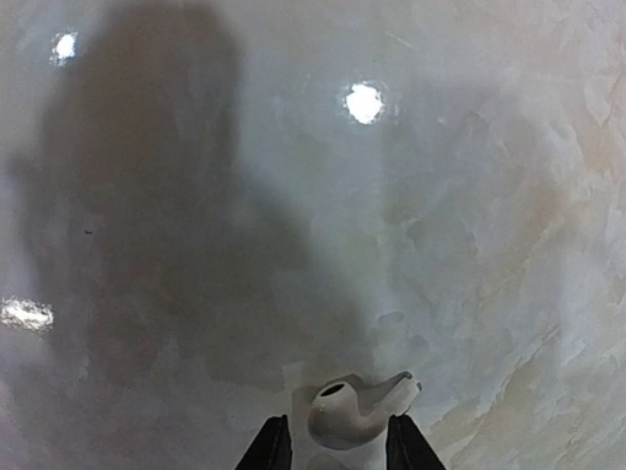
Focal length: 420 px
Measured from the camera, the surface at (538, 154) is 9 cm away.
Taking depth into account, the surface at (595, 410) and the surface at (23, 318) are 20 cm apart.
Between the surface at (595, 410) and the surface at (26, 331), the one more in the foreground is the surface at (26, 331).
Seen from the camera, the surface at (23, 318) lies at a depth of 9 cm.
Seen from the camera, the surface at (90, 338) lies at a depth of 10 cm.
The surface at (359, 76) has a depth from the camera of 8 cm.
